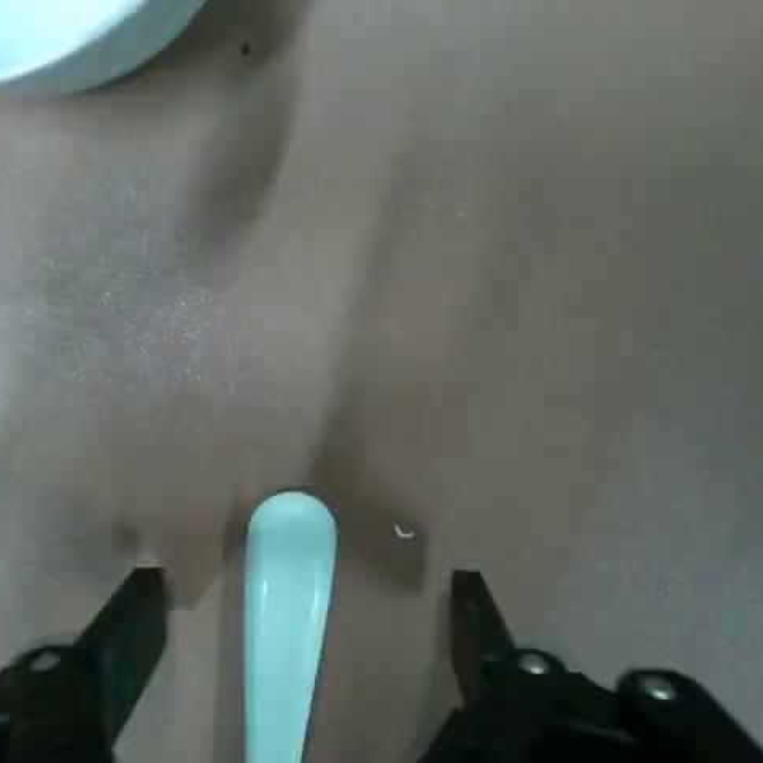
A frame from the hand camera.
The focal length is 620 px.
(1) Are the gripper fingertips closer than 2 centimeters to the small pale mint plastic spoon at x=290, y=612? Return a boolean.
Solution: true
